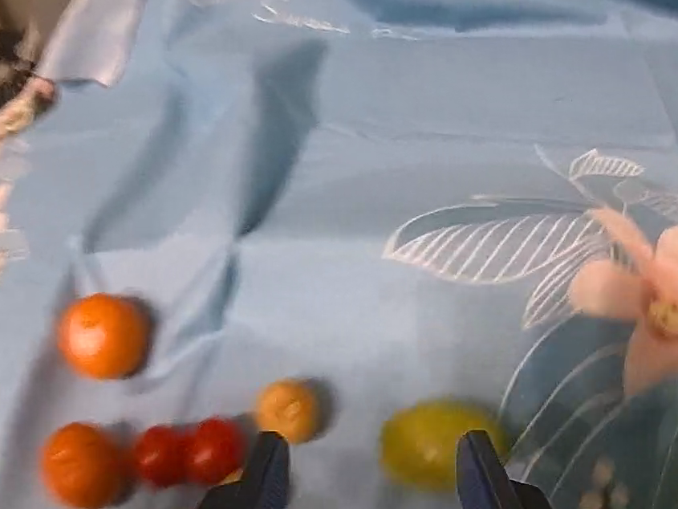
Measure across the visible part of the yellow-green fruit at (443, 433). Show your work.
Actual size ~ 3.3 cm
Edges: (443, 400), (443, 490)
Size in pixels = 490 - 400 = 90 px
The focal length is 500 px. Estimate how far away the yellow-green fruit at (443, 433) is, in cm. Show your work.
Distance from the camera = focal length * actual size / size in pixels = 500 * 3.3 / 90 = 18.3 cm
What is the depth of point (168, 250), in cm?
24.2
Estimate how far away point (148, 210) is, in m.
0.28
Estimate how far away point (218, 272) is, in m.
0.23
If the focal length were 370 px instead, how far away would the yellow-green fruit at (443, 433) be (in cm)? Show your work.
Distance from the camera = focal length * actual size / size in pixels = 370 * 3.3 / 90 = 13.6 cm
